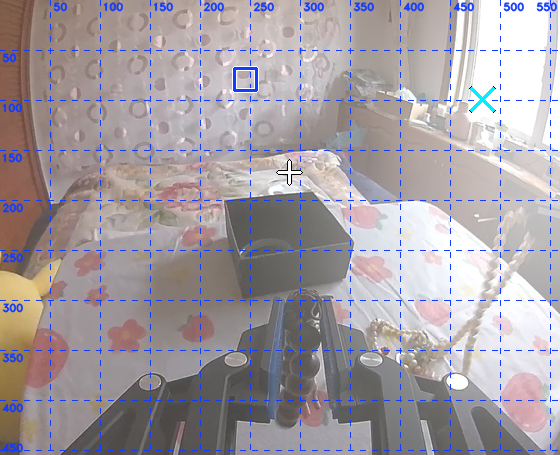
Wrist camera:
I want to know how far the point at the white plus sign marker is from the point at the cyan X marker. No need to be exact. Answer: about 151 centimetres
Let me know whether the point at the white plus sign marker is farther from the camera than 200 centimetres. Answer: no
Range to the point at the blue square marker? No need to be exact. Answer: about 186 centimetres
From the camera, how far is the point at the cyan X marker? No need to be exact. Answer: about 144 centimetres
